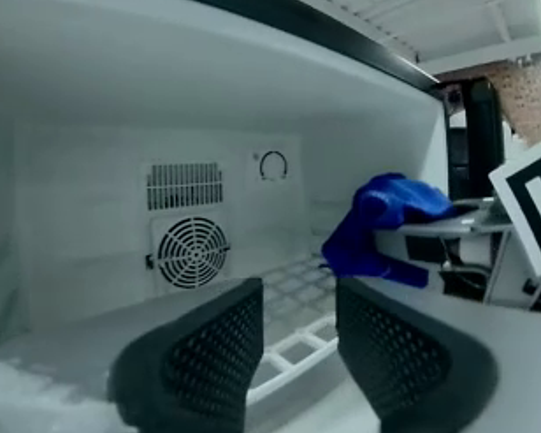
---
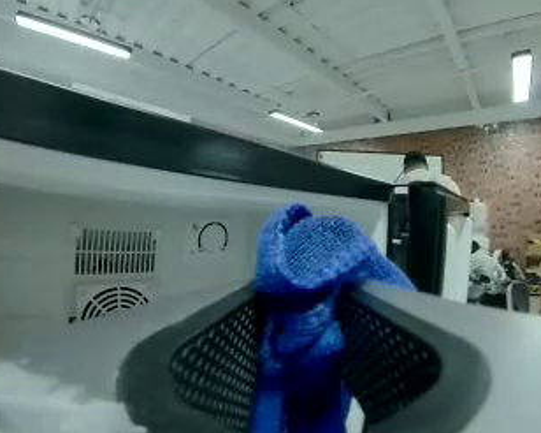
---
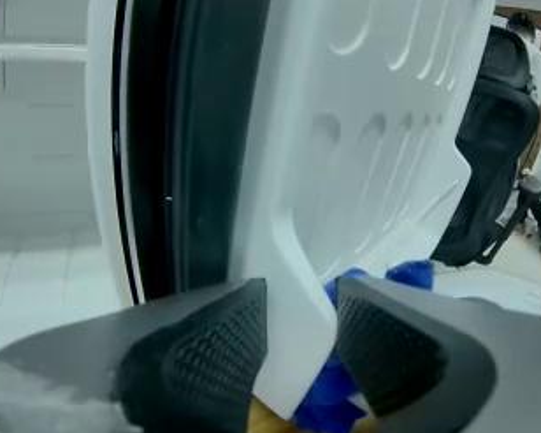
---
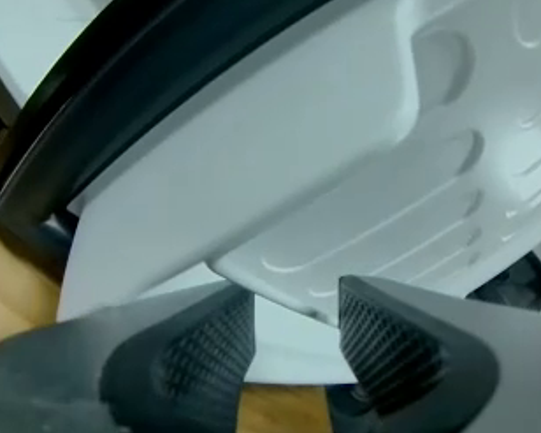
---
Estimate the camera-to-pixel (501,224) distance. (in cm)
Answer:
20.5
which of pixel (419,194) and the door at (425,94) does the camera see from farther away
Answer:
pixel (419,194)
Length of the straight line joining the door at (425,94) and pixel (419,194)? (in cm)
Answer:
6.4
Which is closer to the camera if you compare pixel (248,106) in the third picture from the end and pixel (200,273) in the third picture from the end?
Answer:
pixel (200,273) in the third picture from the end
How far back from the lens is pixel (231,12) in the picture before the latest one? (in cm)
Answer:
6.5
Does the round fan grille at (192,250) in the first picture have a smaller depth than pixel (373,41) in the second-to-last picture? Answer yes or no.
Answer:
no
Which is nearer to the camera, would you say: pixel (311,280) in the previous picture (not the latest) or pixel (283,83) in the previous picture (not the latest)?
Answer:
pixel (283,83) in the previous picture (not the latest)
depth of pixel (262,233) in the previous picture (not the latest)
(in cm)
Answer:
9.9
